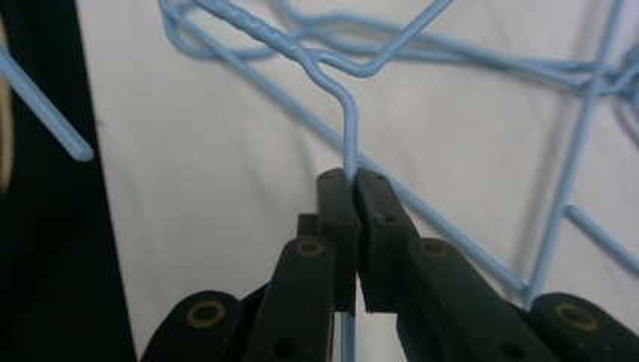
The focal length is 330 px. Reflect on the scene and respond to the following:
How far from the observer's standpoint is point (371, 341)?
13.2cm

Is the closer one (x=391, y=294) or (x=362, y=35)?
(x=391, y=294)

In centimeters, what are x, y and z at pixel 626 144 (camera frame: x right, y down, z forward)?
(14.0, -1.7, 14.9)

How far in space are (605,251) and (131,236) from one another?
0.21 metres

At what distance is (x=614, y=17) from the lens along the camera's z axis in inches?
6.30

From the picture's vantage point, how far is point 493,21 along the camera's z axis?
0.529 ft

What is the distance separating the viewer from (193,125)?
15.4 centimetres

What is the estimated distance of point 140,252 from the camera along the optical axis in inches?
5.66

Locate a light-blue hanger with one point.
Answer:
(350, 116)

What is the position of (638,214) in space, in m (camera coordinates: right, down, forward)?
(0.140, 0.015, 0.143)

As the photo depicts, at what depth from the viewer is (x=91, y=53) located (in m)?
0.16

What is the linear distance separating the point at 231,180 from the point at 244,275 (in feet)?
0.14

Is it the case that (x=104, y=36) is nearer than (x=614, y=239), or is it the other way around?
(x=614, y=239)

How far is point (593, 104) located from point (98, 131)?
233 mm

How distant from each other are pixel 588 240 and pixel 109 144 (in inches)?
8.68

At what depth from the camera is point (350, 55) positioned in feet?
0.52

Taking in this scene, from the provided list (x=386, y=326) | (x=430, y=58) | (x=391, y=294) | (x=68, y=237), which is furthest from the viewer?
(x=68, y=237)

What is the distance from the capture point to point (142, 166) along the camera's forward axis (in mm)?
151
